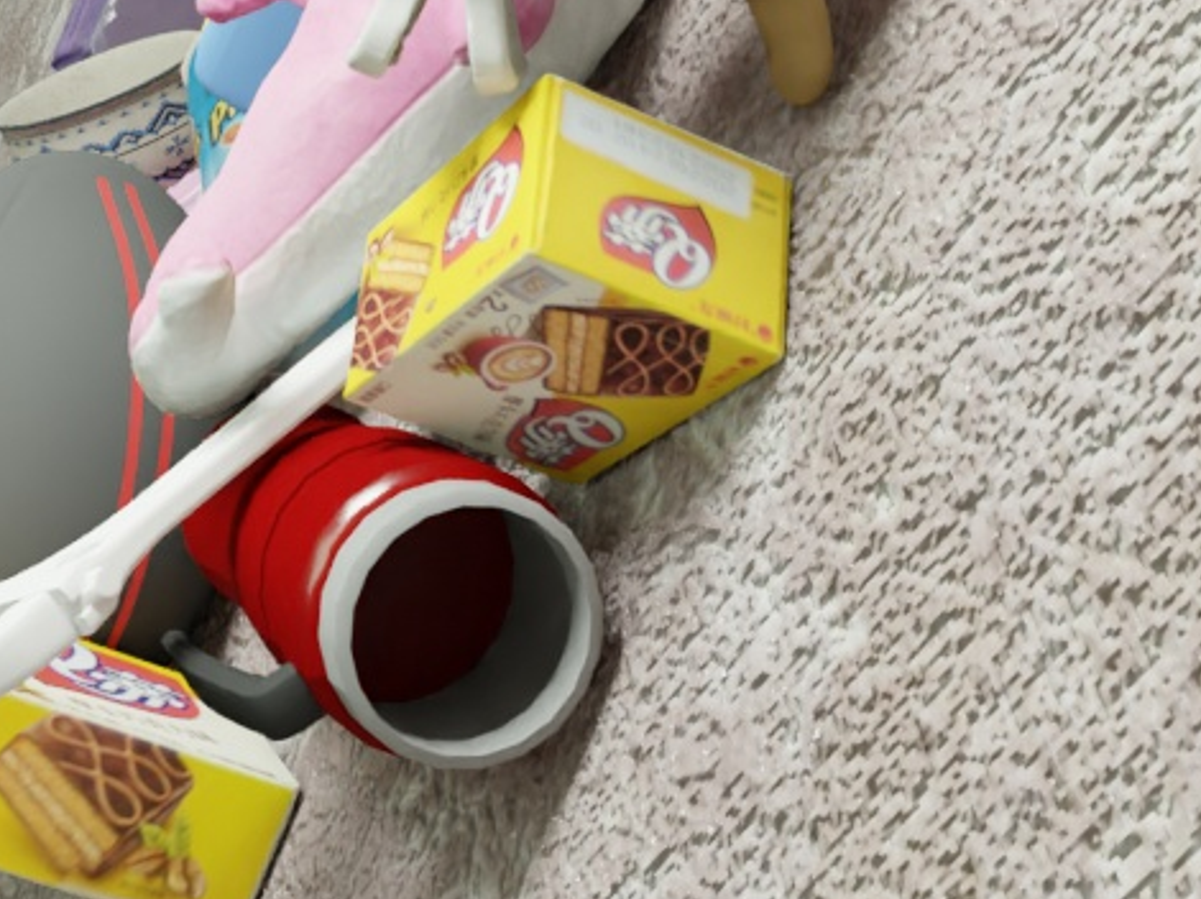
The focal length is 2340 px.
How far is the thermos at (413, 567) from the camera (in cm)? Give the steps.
Edges: (168, 639), (605, 639)
True size across the view ≈ 13.4 cm
Size in the image = 605 - 168 = 437 px
Depth = focal length · true size / size in the image = 2340 · 13.4 / 437 = 71.8 cm
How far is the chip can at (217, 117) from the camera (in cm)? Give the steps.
Edges: (228, 22), (284, 364)
True size across the view ≈ 14.3 cm
Size in the image = √((284 - 228)² + (364 - 22)²) = 347 px
Depth = focal length · true size / size in the image = 2340 · 14.3 / 347 = 96.4 cm
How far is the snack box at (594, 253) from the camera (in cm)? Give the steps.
Edges: (386, 219), (777, 363)
True size across the view ≈ 11.7 cm
Size in the image = √((777 - 386)² + (363 - 219)²) = 417 px
Depth = focal length · true size / size in the image = 2340 · 11.7 / 417 = 65.7 cm
